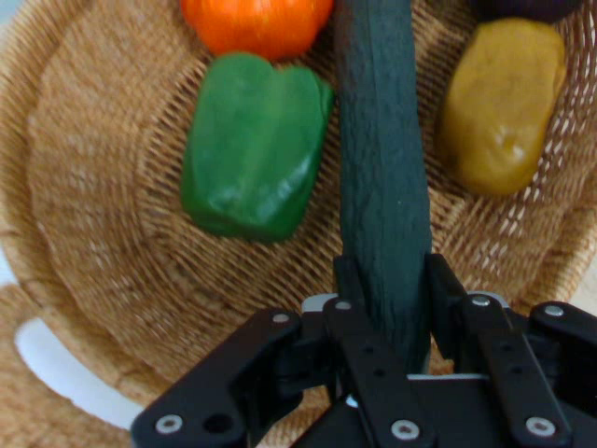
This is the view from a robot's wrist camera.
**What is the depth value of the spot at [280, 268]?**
Estimated at 296 millimeters.

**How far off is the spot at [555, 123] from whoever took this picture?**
Maybe 301 millimeters.

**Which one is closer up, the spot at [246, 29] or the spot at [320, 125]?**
It's the spot at [320, 125].

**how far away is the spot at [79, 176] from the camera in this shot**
I'd say 288 millimeters.

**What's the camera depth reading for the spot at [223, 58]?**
I'd say 252 millimeters.

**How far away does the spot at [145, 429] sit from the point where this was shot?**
I'd estimate 102 millimeters.

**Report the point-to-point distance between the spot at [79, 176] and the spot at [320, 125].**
Looks like 128 millimeters.

